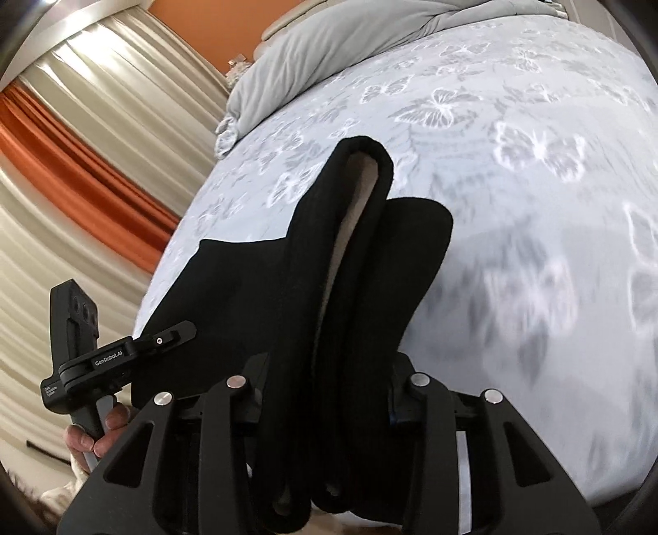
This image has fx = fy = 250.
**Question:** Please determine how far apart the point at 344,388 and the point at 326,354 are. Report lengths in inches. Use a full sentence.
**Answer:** Between the point at 344,388 and the point at 326,354, the distance is 0.5 in.

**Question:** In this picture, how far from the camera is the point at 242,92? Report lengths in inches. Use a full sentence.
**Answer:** Measured from the camera, the point at 242,92 is 34.8 in away.

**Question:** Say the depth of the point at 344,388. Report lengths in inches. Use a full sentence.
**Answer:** The distance from the camera to the point at 344,388 is 3.2 in.

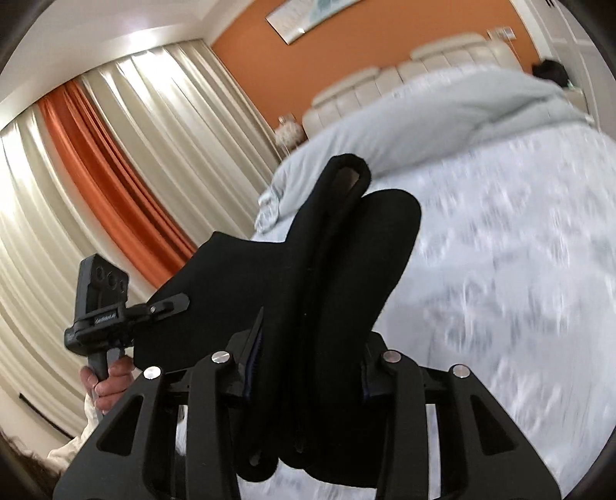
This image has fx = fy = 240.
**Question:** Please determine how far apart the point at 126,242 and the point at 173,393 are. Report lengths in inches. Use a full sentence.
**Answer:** Between the point at 126,242 and the point at 173,393, the distance is 62.1 in.

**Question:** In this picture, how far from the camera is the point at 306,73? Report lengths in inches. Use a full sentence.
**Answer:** Measured from the camera, the point at 306,73 is 67.3 in away.

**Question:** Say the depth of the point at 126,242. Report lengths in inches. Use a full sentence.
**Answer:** The distance from the camera to the point at 126,242 is 47.2 in.

